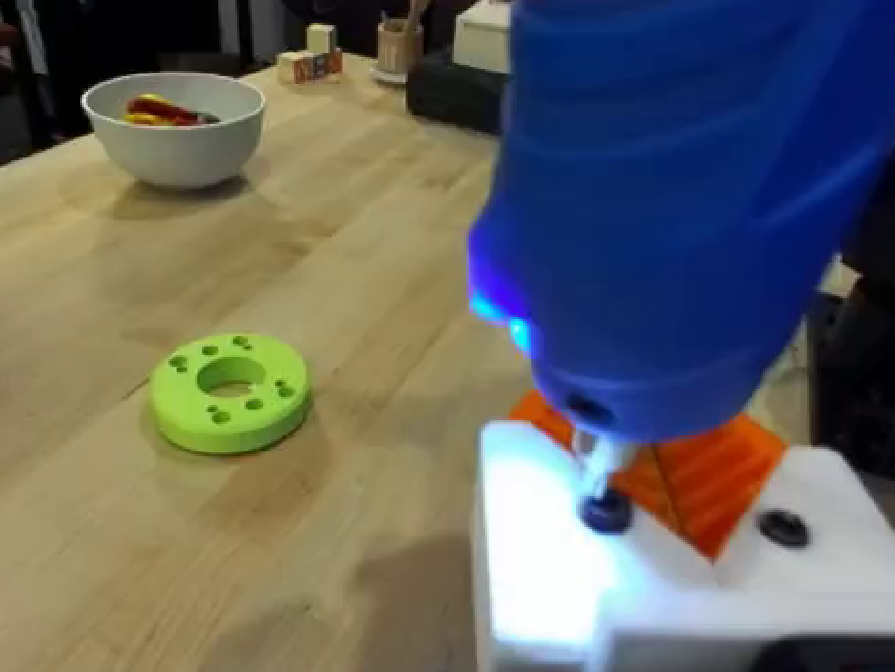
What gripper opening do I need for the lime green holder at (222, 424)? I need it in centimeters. 8.5 cm
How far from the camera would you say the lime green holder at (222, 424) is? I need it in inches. 14.4 in
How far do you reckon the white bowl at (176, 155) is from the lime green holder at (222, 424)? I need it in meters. 0.302 m
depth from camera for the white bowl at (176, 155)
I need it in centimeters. 57.0 cm
